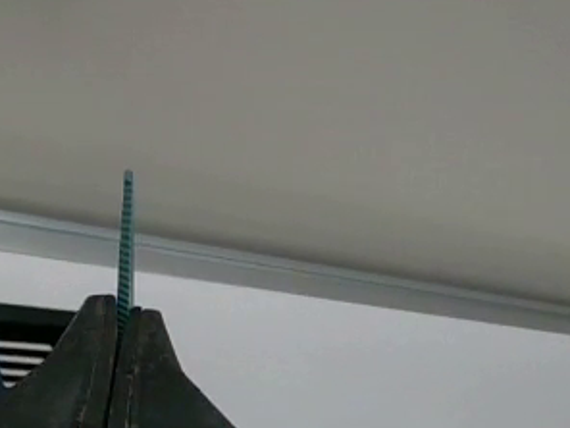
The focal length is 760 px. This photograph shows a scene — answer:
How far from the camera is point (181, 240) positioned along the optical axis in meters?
0.636

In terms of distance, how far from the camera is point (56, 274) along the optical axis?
1.747ft

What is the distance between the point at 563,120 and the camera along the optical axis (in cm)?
60.8

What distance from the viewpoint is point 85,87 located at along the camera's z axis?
503 mm

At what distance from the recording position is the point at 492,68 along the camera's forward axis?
21.94 inches

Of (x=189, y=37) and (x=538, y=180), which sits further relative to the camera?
(x=538, y=180)

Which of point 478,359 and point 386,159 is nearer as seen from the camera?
point 386,159

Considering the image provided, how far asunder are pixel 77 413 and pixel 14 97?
1.481ft

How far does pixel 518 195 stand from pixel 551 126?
0.075 meters

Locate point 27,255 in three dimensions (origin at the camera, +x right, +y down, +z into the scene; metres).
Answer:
(-0.189, 0.030, 0.538)

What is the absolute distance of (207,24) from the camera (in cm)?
48.4

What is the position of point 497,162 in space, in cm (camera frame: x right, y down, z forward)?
(16.4, -4.0, 63.3)

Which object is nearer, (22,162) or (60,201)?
(22,162)

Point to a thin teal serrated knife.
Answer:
(126, 230)

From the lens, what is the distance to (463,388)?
644mm

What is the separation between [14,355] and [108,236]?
24.5cm

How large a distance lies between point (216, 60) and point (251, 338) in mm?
209

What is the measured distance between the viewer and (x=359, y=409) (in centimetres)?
57.6
